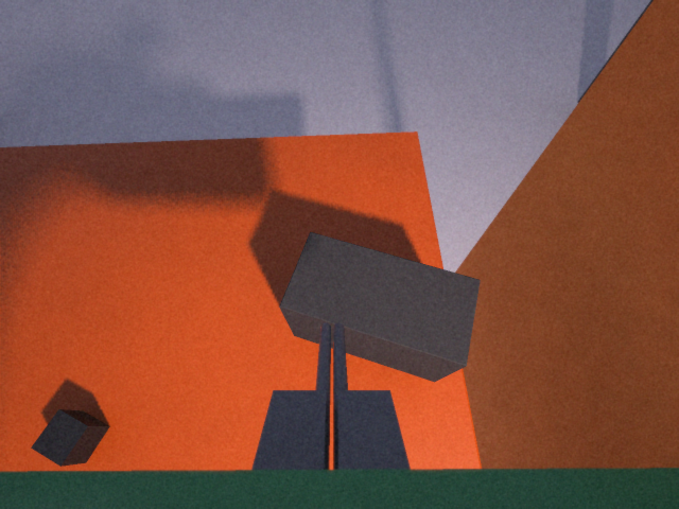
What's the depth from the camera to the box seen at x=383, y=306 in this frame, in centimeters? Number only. 24.6
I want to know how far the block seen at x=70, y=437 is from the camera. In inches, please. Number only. 10.5
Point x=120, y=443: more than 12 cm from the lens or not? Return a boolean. true
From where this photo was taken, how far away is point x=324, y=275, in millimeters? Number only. 257
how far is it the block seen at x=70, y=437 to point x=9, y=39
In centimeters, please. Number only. 241.0
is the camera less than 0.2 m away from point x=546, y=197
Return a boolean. false
